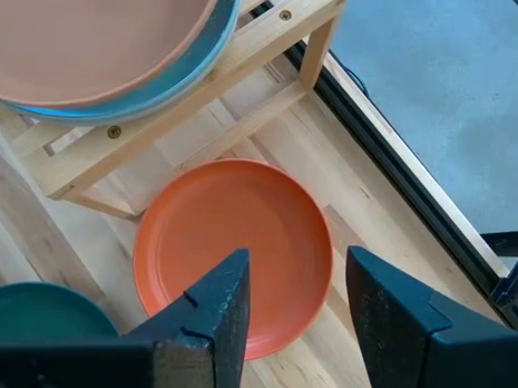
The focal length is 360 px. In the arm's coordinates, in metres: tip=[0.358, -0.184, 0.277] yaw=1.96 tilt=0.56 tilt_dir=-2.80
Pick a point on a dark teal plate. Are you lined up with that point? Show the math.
Dark teal plate: at (26, 311)
Where the gripper would land: (268, 271)
Gap right in the picture: about -0.241 m
Gap up in the picture: about -0.042 m
Picture right, in the arm's axes = (cos(yaw), sin(yaw)) = (cos(1.96), sin(1.96)) = (-0.379, 0.925)
Picture up, in the arm's axes = (-sin(yaw), cos(yaw)) = (-0.925, -0.379)
Move = gap right * picture right + gap up * picture up = -0.241 * (-0.379, 0.925) + (-0.042) * (-0.925, -0.379) = (0.130, -0.207) m
New position = tip + move = (0.358, -0.184) + (0.130, -0.207) = (0.488, -0.391) m
Length of the move = sqrt(0.130^2 + (-0.207)^2) = 0.244 m
Lined up (within 0.02 m)? 0.244 >= 0.02, so no
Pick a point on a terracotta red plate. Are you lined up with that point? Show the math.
Terracotta red plate: at (233, 205)
Where the gripper would land: (268, 271)
Gap right in the picture: about -0.038 m
Gap up in the picture: about 0.068 m
Picture right, in the arm's axes = (cos(yaw), sin(yaw)) = (cos(1.96), sin(1.96)) = (-0.379, 0.925)
Picture up, in the arm's axes = (-sin(yaw), cos(yaw)) = (-0.925, -0.379)
Move = gap right * picture right + gap up * picture up = -0.038 * (-0.379, 0.925) + 0.068 * (-0.925, -0.379) = (-0.048, -0.061) m
New position = tip + move = (0.358, -0.184) + (-0.048, -0.061) = (0.310, -0.245) m
Length of the move = sqrt((-0.048)^2 + (-0.061)^2) = 0.078 m
Lined up (within 0.02 m)? 0.078 >= 0.02, so no
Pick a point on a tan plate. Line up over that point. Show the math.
Tan plate: at (57, 54)
Where the gripper would land: (268, 271)
Gap right in the picture: about -0.132 m
Gap up in the picture: about 0.122 m
Picture right, in the arm's axes = (cos(yaw), sin(yaw)) = (cos(1.96), sin(1.96)) = (-0.379, 0.925)
Picture up, in the arm's axes = (-sin(yaw), cos(yaw)) = (-0.925, -0.379)
Move = gap right * picture right + gap up * picture up = -0.132 * (-0.379, 0.925) + 0.122 * (-0.925, -0.379) = (-0.063, -0.168) m
New position = tip + move = (0.358, -0.184) + (-0.063, -0.168) = (0.295, -0.352) m
Length of the move = sqrt((-0.063)^2 + (-0.168)^2) = 0.179 m
Lined up already (within 0.02 m)? 0.179 >= 0.02, so no
